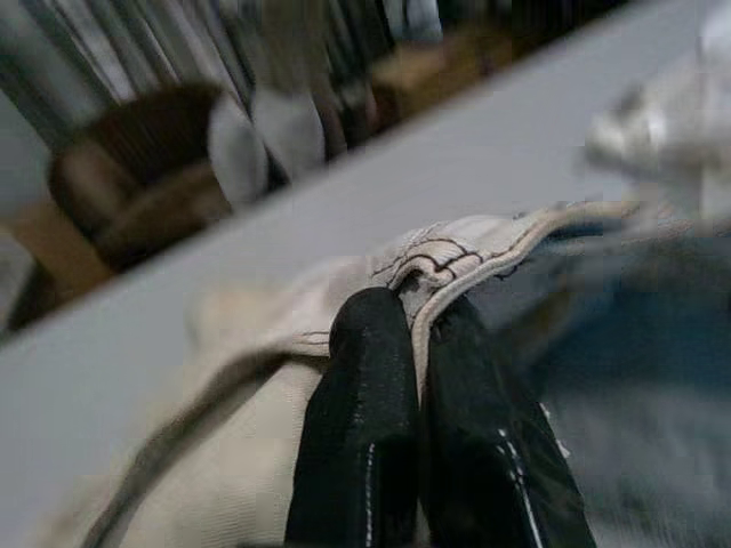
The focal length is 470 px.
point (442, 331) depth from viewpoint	3 inches
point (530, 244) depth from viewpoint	3 inches
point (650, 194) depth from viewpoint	15 inches
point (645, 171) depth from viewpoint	15 inches
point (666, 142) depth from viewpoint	14 inches
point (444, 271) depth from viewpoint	3 inches
